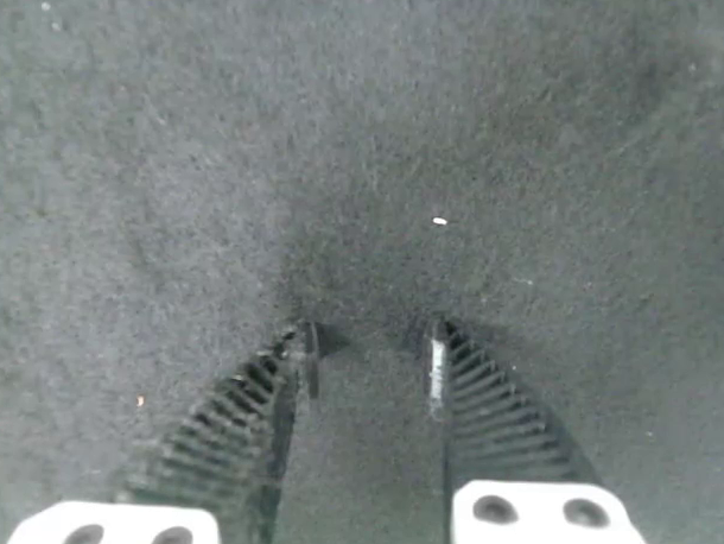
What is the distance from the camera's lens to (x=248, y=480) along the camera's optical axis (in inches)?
3.31

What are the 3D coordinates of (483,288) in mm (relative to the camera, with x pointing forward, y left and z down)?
(118, -27, 4)

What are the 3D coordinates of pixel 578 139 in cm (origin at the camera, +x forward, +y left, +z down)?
(10.8, -4.3, -2.6)

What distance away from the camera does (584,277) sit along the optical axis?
11.9cm

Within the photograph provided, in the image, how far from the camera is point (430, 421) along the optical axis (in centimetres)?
13.0

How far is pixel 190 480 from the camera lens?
0.083 m

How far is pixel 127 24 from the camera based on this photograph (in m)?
0.095

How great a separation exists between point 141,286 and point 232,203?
0.026 m

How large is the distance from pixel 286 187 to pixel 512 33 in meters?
0.051

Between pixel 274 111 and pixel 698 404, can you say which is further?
pixel 698 404

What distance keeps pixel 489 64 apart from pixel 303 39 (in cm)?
3.5

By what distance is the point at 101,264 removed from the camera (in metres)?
0.110

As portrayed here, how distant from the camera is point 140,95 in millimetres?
99

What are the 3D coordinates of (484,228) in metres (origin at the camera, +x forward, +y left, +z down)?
(0.113, -0.026, -0.009)

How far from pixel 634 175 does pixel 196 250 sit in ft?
0.299

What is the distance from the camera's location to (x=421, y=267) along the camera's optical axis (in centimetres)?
11.5

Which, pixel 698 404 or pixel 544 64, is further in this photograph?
pixel 698 404

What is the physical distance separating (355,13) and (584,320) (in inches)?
3.21

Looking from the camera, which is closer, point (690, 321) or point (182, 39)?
point (182, 39)

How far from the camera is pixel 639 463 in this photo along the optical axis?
140 millimetres
